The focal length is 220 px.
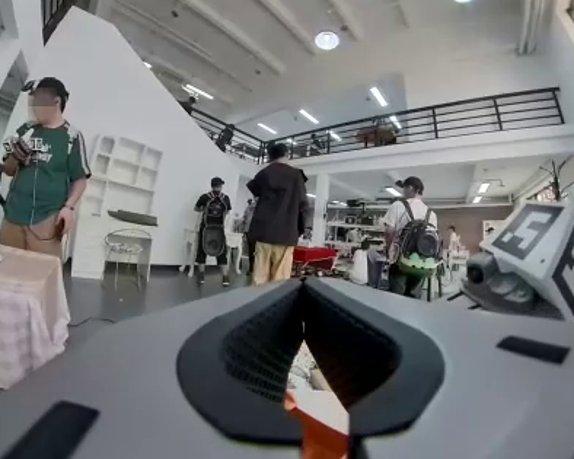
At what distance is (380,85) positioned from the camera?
4.108 metres

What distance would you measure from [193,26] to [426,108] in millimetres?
5902

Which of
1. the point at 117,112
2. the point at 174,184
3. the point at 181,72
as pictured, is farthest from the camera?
the point at 181,72

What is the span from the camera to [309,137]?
19.837 feet

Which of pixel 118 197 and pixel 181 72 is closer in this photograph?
pixel 118 197

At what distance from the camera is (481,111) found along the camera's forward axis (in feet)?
9.515

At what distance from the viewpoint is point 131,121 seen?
8.897ft

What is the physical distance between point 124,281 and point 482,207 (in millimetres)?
8221

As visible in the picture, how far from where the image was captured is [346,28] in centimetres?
365.7

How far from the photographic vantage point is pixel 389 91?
424.6 centimetres

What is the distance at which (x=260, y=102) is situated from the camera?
19.375ft

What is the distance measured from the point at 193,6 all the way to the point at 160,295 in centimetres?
569.8

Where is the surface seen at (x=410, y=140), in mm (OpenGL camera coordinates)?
(2656, 1815, -4001)

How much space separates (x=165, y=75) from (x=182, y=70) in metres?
0.563

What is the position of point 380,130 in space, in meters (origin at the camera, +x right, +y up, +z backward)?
(2.186, 2.228, -4.419)

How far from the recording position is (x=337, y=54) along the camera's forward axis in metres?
4.346

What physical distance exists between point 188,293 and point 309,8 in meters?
6.035

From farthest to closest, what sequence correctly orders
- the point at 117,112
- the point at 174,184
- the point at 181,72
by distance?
the point at 181,72
the point at 174,184
the point at 117,112

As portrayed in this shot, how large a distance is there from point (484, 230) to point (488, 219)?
361mm

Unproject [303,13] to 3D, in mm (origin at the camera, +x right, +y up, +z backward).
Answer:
(314, 4848, -3457)

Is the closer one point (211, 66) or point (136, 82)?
point (136, 82)

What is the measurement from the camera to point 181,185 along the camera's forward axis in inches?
145.49

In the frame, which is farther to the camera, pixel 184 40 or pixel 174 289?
pixel 184 40
